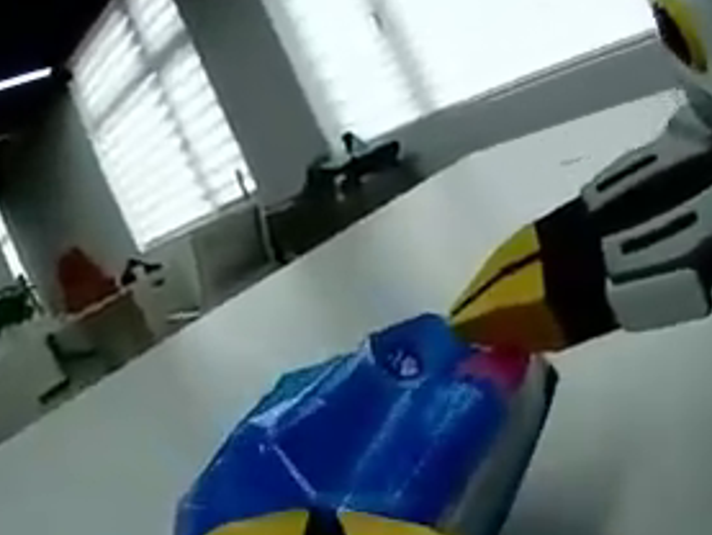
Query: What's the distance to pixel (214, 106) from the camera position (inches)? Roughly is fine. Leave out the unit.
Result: 127
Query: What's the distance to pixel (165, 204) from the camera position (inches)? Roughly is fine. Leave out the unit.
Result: 156
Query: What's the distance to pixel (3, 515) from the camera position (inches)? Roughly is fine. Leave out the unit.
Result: 16
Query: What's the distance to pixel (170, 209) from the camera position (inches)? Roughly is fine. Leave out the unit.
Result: 156
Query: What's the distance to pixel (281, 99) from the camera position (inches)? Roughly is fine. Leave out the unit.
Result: 112
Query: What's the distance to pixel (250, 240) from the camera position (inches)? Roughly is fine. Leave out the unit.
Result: 97
